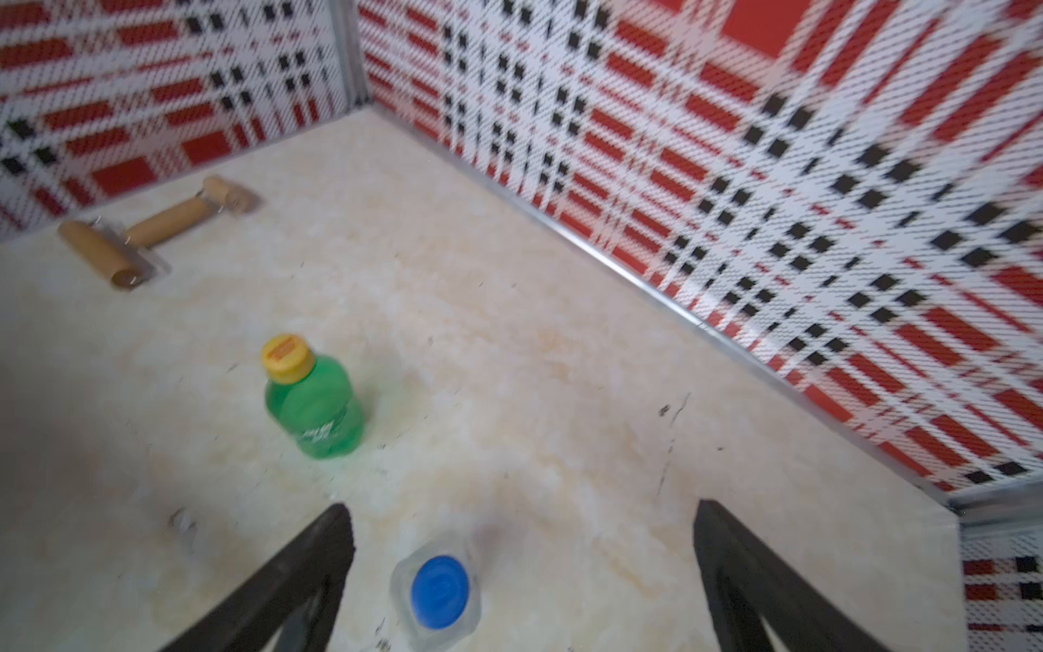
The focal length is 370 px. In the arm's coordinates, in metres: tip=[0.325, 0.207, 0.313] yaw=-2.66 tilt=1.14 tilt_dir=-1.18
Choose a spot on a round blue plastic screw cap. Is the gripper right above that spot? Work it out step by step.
Round blue plastic screw cap: pixel (440, 591)
Spot straight below the gripper: (472, 581)
Error right in the picture ≈ -0.018 m
Error up in the picture ≈ -0.005 m
Picture right, in the arm's axes = (cos(yaw), sin(yaw)) = (cos(-2.66), sin(-2.66)) = (-0.886, -0.463)
Picture up, in the arm's axes = (-sin(yaw), cos(yaw)) = (0.463, -0.886)
Move = error right × picture right + error up × picture up = -0.018 × (-0.886, -0.463) + (-0.005) × (0.463, -0.886) = (0.014, 0.013) m
Goal = tip + move = (0.325, 0.207) + (0.014, 0.013) = (0.339, 0.220) m
Length of the move = √(0.014² + 0.013²) = 0.019 m
Lined up (within 0.02 m)? 0.019 < 0.02, so yes
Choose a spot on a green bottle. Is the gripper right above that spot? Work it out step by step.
Green bottle: pixel (309, 397)
Spot straight below the gripper: (472, 581)
Error right in the picture ≈ -0.134 m
Error up in the picture ≈ 0.110 m
Picture right, in the arm's axes = (cos(yaw), sin(yaw)) = (cos(-2.66), sin(-2.66)) = (-0.886, -0.463)
Picture up, in the arm's axes = (-sin(yaw), cos(yaw)) = (0.463, -0.886)
Move = error right × picture right + error up × picture up = -0.134 × (-0.886, -0.463) + 0.110 × (0.463, -0.886) = (0.170, -0.035) m
Goal = tip + move = (0.325, 0.207) + (0.170, -0.035) = (0.495, 0.172) m
Length of the move = √(0.170² + (-0.035)²) = 0.174 m
Lined up (within 0.02 m)? 0.174 ≥ 0.02, so no
